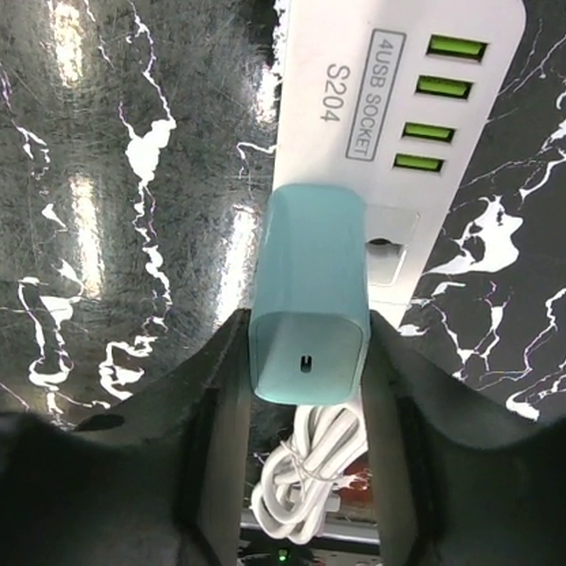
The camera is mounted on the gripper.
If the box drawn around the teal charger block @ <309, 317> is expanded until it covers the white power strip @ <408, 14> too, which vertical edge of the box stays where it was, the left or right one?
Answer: left
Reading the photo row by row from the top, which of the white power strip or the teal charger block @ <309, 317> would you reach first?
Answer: the white power strip
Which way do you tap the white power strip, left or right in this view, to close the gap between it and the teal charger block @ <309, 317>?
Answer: left
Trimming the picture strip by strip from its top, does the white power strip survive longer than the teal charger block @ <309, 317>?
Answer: no
